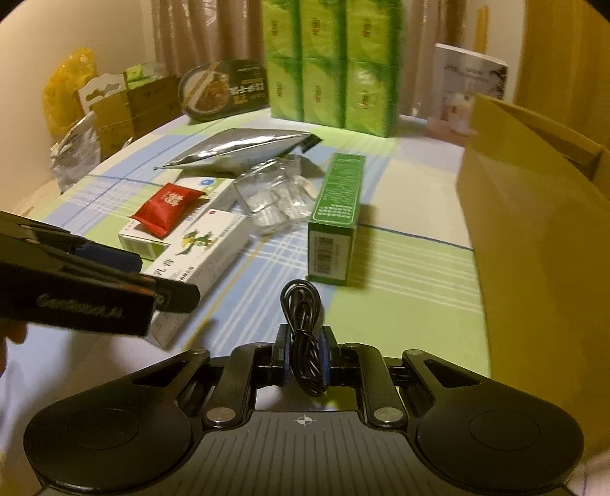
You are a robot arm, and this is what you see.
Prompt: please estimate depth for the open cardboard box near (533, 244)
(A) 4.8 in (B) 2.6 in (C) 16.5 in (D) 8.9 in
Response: A

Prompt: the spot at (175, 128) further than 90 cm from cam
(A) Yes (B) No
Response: B

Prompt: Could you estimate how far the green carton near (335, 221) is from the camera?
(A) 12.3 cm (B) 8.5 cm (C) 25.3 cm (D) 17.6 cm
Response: D

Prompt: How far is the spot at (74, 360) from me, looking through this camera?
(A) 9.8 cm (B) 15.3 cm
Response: B

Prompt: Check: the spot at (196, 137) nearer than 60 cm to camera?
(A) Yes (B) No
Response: A

